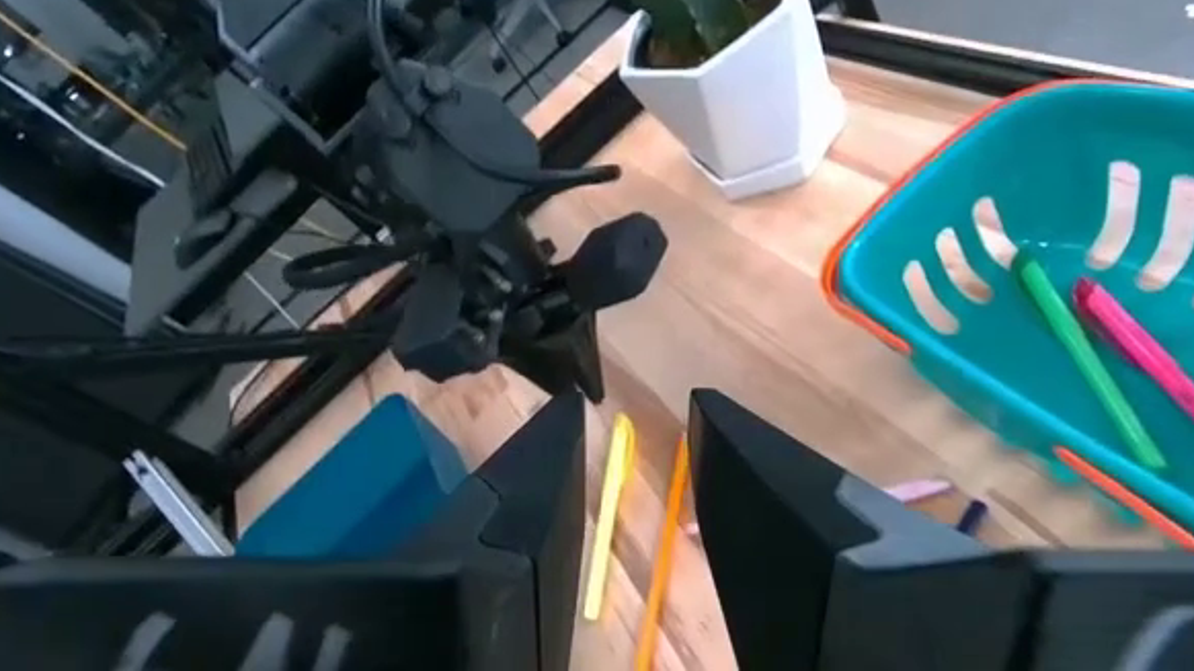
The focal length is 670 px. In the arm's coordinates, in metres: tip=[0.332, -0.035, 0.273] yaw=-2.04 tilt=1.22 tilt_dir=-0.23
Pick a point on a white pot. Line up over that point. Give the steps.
White pot: pixel (753, 74)
Where the gripper would land: below the image
Offset right in the image ≈ 0.024 m
Offset up in the image ≈ 0.366 m
Image right, in the arm's axes = (cos(yaw), sin(yaw)) = (cos(-2.04), sin(-2.04)) = (-0.452, -0.892)
Image up, in the arm's axes = (-sin(yaw), cos(yaw)) = (0.892, -0.452)
Move = offset right · image right + offset up · image up = 0.024 · (-0.452, -0.892) + 0.366 · (0.892, -0.452) = (0.316, -0.187) m
Goal = tip + move = (0.332, -0.035) + (0.316, -0.187) = (0.648, -0.222) m
Distance to move = √(0.316² + (-0.187)²) = 0.367 m
Already lined up (within 0.02 m)? 0.367 ≥ 0.02, so no
